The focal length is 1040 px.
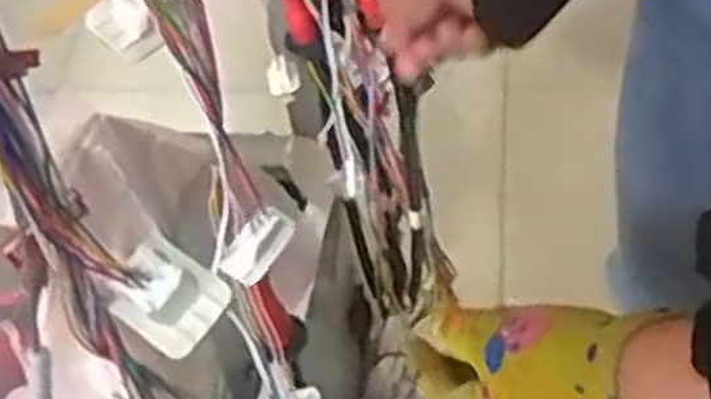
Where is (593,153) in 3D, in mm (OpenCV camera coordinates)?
(269, -52, 1162)

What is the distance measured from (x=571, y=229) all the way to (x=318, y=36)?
22.19 inches

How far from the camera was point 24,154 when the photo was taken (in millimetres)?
285

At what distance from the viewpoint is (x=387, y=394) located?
103.2 cm

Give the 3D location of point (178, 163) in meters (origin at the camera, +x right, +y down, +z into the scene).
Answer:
(-0.116, -0.023, 0.685)

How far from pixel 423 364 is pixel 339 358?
1.464 feet

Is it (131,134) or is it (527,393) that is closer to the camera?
(527,393)

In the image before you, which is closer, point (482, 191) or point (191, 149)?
point (191, 149)

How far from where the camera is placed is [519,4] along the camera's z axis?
451mm

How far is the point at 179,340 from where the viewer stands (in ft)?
1.089

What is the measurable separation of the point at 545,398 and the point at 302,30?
0.343 metres

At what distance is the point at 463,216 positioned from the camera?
113.5cm

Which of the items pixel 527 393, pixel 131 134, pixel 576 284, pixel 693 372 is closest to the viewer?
pixel 693 372

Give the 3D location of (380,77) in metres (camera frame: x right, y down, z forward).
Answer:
(0.018, -0.084, 0.713)

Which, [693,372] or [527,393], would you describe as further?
[527,393]

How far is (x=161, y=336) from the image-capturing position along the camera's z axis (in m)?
0.333

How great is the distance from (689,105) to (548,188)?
2.165 feet

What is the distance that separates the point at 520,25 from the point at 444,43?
0.108 m

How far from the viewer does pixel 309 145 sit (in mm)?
818

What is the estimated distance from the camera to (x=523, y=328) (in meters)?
0.418

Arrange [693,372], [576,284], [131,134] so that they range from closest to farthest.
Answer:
[693,372] → [131,134] → [576,284]

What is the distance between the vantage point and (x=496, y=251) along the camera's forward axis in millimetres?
1139

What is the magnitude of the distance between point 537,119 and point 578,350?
786 mm
